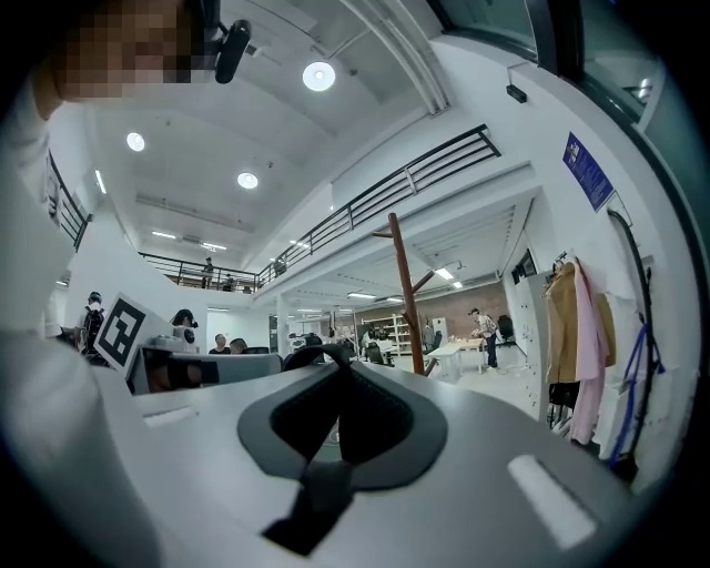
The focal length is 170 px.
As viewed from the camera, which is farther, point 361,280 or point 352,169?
point 361,280

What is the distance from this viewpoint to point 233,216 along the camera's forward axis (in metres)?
5.741

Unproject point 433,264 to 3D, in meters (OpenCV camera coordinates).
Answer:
(1.922, -0.360, 3.687)

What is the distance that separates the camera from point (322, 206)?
194.09 inches

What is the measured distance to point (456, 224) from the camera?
184.1 centimetres

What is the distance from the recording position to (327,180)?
13.010 ft

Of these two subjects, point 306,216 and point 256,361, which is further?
point 306,216

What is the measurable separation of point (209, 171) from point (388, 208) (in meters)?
5.655

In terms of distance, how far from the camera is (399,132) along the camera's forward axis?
2.759 m

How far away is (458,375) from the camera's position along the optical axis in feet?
11.091

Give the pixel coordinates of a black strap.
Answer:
(314,352)

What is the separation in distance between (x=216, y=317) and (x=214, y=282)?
1.441 meters

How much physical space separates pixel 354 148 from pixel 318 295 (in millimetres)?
4583

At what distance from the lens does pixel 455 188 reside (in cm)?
164.5

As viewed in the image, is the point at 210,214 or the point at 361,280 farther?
the point at 210,214

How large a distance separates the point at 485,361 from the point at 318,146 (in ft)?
25.559

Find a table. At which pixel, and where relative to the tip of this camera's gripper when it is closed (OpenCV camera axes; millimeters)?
(455, 353), offset (2356, 1605, 3142)

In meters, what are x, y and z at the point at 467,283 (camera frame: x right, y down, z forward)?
(4.515, 0.137, 5.741)

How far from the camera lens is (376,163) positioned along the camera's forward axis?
3.062m
